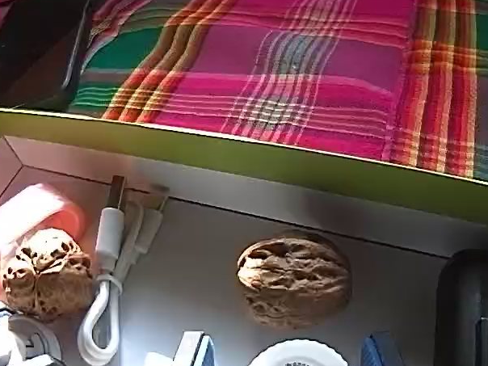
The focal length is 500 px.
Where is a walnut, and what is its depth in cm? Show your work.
Location: (292, 279)
Edges: (244, 297), (348, 262)
Size in the image = sqrt((348 - 244)^2 + (297 - 262)^2) = 110 px
Real size ≈ 2.8 cm
Depth = focal length * real size / size in the image = 500 * 2.8 / 110 = 12.7 cm
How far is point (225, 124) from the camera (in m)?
0.195
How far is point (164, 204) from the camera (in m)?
0.171
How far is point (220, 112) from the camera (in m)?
0.200
